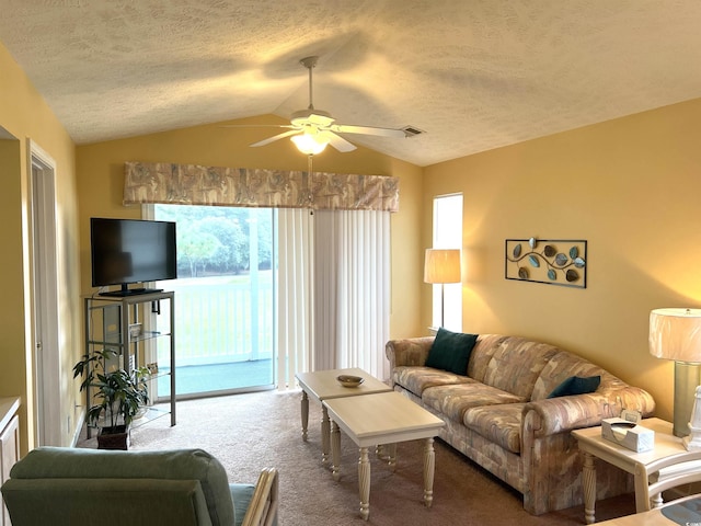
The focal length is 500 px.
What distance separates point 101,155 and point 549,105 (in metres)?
3.86

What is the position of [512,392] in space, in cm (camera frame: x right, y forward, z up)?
(128, 392, -103)

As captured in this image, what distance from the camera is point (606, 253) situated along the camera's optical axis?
352cm

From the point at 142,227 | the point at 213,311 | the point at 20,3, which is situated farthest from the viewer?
the point at 213,311

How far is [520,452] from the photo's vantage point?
3.03 metres

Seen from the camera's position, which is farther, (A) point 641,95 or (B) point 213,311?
(B) point 213,311

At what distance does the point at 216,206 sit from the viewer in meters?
4.89

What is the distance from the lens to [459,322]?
17.7 feet

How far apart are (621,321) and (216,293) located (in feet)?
15.2

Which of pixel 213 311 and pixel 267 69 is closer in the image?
pixel 267 69

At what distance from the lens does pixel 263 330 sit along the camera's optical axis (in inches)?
259

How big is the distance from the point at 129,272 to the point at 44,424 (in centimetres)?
130

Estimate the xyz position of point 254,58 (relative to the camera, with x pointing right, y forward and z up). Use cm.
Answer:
(-61, 315, 130)

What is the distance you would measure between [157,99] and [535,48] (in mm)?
2553

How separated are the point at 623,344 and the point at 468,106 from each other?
2047 millimetres

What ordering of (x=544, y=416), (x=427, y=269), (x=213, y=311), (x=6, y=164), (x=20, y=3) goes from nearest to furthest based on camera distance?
1. (x=20, y=3)
2. (x=6, y=164)
3. (x=544, y=416)
4. (x=427, y=269)
5. (x=213, y=311)

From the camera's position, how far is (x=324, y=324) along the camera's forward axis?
17.8 feet

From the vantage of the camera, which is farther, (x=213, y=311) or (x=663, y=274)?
(x=213, y=311)

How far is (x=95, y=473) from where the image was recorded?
148 centimetres

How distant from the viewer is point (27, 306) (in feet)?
7.89

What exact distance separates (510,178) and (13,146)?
3674 millimetres

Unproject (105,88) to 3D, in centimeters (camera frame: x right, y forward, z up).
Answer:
(-149, 302, 106)

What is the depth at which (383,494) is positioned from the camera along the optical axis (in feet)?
10.5
